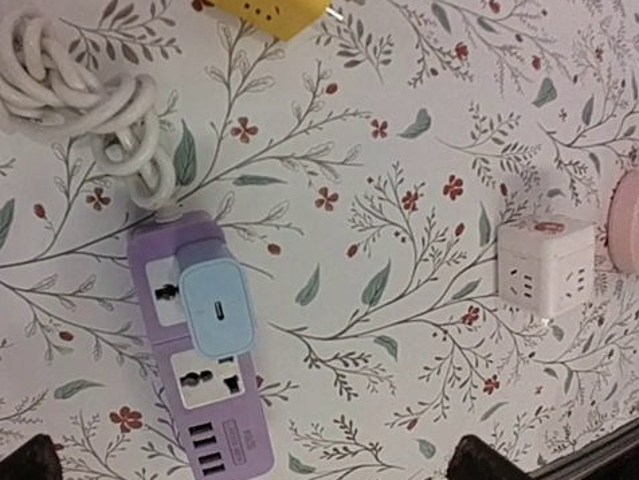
> Tap the white cube near x=545, y=254 on its side nearest the purple power strip near x=218, y=409. Does it scoot right or left as the camera sees it?
right
> Setting something down next to the white cube near x=545, y=254 but not between the white cube near x=545, y=254 and the purple power strip near x=218, y=409, which side of the white cube near x=545, y=254 should it go, right or left?
right
> In standard image coordinates, where y grows downward, which of the purple power strip near x=218, y=409 or the white cube near x=545, y=254 has the smaller y value?
the white cube
